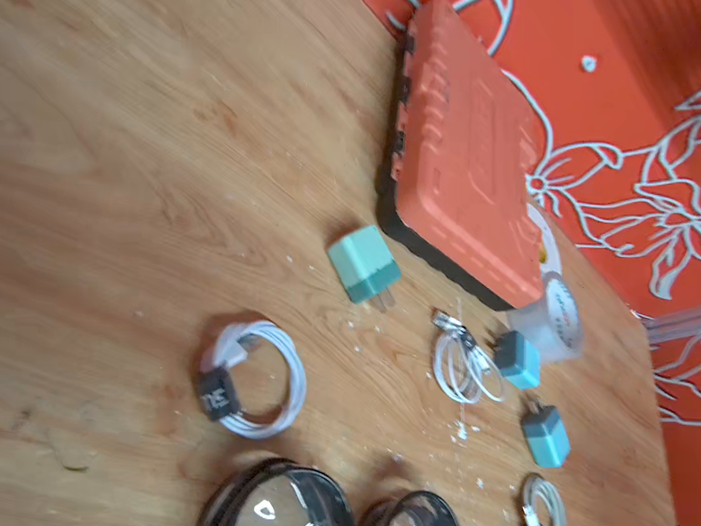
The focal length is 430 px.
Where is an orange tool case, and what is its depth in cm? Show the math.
Location: (463, 149)
Endpoints: (457, 16), (461, 284)
Size in the image = √((461 - 457)² + (284 - 16)²) = 268 px
Actual size ≈ 26.1 cm
Distance = focal length · actual size / size in the image = 430 · 26.1 / 268 = 41.9 cm
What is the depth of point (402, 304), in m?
0.364
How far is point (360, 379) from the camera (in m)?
0.309
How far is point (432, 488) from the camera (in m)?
0.328
